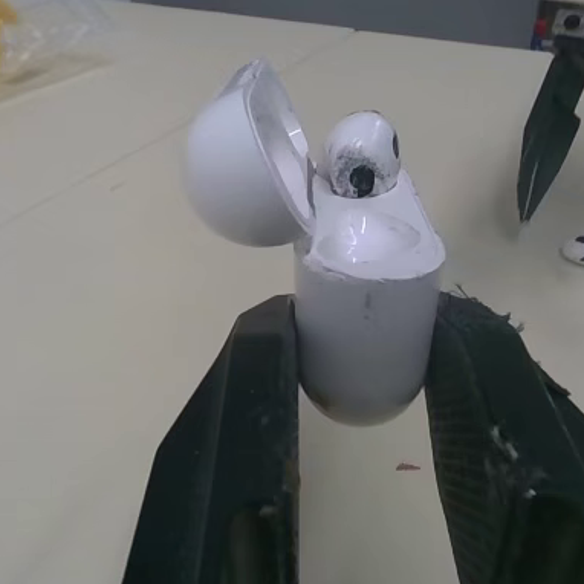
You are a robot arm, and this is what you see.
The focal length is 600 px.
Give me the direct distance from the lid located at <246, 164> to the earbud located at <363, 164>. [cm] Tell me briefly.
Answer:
~1.7 cm
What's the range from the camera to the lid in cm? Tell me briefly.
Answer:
7.3 cm.
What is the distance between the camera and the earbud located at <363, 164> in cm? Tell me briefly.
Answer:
I'd say 8.1 cm.
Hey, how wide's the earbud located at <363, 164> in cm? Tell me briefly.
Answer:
1.0 cm
